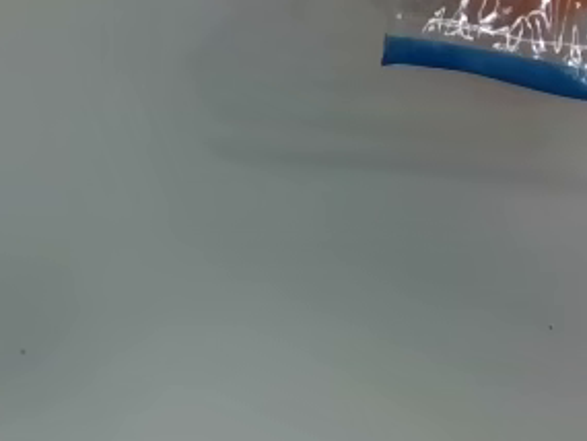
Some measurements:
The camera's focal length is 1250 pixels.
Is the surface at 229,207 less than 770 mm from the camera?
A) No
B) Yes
B) Yes
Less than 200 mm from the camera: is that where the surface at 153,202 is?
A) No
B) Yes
A) No
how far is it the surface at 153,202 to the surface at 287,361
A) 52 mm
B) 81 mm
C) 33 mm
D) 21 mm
B) 81 mm
